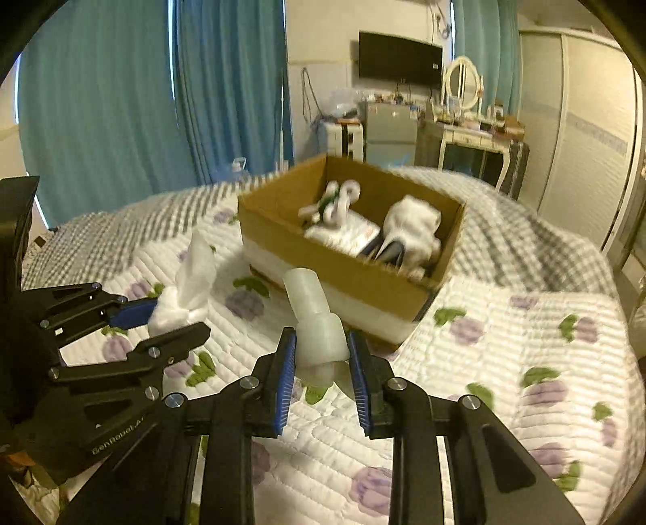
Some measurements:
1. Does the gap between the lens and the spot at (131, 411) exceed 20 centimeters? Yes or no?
No.
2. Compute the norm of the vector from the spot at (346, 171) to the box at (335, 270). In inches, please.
approx 8.0 inches
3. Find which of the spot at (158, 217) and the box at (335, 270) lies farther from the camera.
Farther: the spot at (158, 217)
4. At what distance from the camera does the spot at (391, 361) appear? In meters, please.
I'd estimate 0.248 meters.
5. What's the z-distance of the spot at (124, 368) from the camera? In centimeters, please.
8.7 centimeters or so.
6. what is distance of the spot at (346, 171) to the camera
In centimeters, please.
Maybe 35.4 centimeters.
